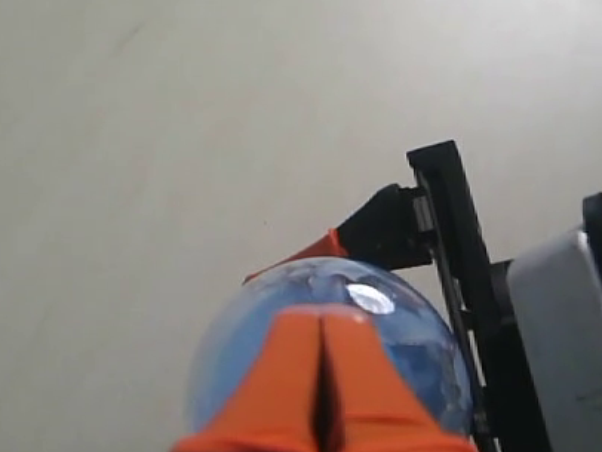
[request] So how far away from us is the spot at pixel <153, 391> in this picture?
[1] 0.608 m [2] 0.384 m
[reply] [2] 0.384 m
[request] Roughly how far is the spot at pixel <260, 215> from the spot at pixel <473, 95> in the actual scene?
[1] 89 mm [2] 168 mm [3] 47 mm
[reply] [2] 168 mm
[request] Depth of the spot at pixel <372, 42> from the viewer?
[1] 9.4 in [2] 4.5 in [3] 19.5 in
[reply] [3] 19.5 in
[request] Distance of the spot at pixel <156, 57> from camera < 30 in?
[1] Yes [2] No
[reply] [1] Yes
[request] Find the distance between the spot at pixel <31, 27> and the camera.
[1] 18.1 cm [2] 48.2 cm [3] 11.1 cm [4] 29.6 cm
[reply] [2] 48.2 cm
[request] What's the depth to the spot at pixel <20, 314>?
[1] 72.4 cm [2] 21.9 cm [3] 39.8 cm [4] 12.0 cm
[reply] [3] 39.8 cm
